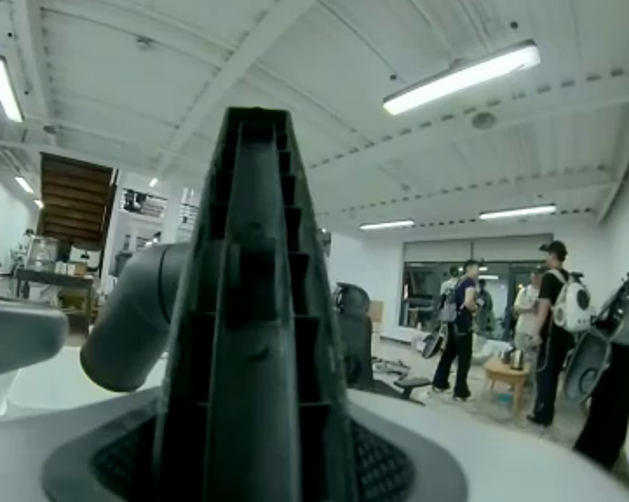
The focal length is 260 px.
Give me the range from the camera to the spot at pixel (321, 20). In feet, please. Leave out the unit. 5.0
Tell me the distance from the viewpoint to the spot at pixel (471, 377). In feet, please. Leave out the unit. 11.9
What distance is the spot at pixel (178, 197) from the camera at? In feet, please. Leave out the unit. 12.5
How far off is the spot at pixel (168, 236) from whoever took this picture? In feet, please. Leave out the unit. 12.2
